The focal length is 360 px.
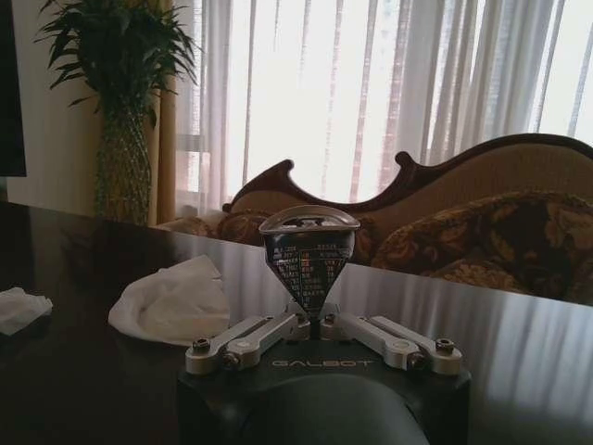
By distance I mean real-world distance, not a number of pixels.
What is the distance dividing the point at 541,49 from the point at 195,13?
214.5 centimetres

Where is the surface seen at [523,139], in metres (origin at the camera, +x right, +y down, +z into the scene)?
(0.906, -0.334, 1.410)

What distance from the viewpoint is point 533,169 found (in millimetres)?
1390

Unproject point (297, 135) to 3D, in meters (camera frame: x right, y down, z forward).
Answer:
(0.034, -0.579, 2.363)

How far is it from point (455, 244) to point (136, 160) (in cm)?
168.4

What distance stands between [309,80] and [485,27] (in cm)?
100.8

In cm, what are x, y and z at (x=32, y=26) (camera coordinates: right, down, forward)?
(-159.1, -121.6, 220.5)

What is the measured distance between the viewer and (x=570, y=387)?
0.236 m

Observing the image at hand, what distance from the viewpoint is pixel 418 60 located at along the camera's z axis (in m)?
2.056

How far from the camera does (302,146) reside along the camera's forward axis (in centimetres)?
236.1

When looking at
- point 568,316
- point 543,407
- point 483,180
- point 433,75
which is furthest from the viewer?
point 433,75

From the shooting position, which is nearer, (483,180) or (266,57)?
(483,180)

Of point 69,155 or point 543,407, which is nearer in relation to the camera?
point 543,407

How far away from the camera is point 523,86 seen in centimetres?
191.4

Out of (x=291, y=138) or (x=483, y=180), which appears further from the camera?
(x=291, y=138)

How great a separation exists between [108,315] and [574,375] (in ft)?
1.114

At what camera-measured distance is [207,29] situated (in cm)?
249.7

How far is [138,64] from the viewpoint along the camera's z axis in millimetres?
1817

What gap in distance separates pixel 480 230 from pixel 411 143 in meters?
0.994

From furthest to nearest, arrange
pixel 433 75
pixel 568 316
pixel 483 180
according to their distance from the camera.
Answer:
pixel 433 75
pixel 483 180
pixel 568 316

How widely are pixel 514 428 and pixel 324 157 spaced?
7.201 ft

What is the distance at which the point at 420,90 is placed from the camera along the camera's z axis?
6.818 ft

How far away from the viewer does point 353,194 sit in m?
2.293
